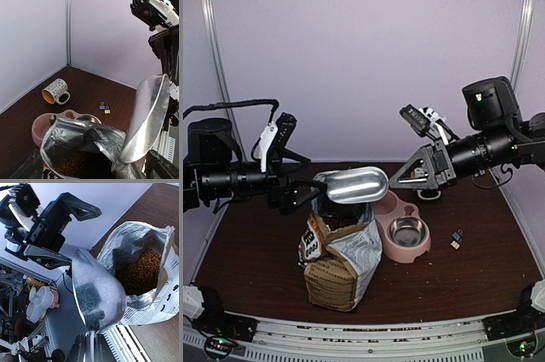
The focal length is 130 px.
Question: I'd like to know the distance between the pet food seen at x=140, y=272 and the metal scoop seen at x=97, y=291.
Answer: 259 millimetres

Question: Could you estimate how far the pet food seen at x=140, y=272 is from the camera?
Answer: 328 millimetres

Question: What distance is the metal scoop seen at x=97, y=291 from the camera at?
Answer: 106 millimetres

Question: Any idea how far the spot at pixel x=78, y=327 is from the spot at pixel x=58, y=291?
Answer: 314 millimetres

